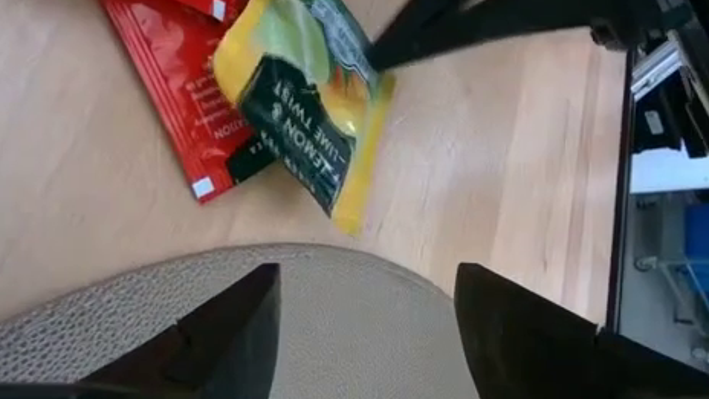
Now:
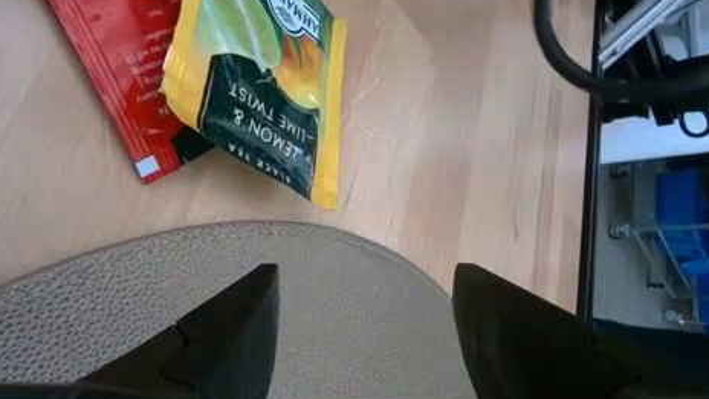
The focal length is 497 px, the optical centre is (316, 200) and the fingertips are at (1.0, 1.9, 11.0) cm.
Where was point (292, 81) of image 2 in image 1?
[334, 103]
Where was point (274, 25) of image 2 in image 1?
[328, 50]
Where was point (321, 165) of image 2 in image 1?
[351, 190]
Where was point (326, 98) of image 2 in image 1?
[364, 134]
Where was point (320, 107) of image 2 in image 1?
[357, 138]
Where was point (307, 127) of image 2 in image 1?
[342, 149]
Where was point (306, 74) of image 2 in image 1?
[349, 102]
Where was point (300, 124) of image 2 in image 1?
[334, 143]
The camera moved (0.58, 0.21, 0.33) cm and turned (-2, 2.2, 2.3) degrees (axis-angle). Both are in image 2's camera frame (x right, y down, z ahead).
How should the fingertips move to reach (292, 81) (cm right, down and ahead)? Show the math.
Match in image 1: (334, 103)
Lens distortion: small
Without the rotation = (334, 103) rotated by (2, -2.2, -2.3) degrees = (311, 85)
Disparity in x = 311 - 292 = 19 px
Pixels from centre = 311 - 316 = -5 px
Depth = (focal length × move right - pixels from centre × move ahead) / disparity = (497 × 0.58 - (-5) × 0.33) / 19 = (288.26 - (-1.65)) / 19 = 289.91 / 19 = 15.3 cm
Right of the camera = (x - centre x) × depth / focal length = (292 - 316) × 15.3 / 497 = -0.7 cm
Down from the camera = (y - centre y) × depth / focal length = (81 - 200) × 15.3 / 497 = -3.7 cm
Offset = (right, down, depth) - fingertips = (-0.7, -3.7, 15.3) - (1.0, 1.9, 11.0) = (-1.7, -5.6, 4.3) cm
Between the fingers? no
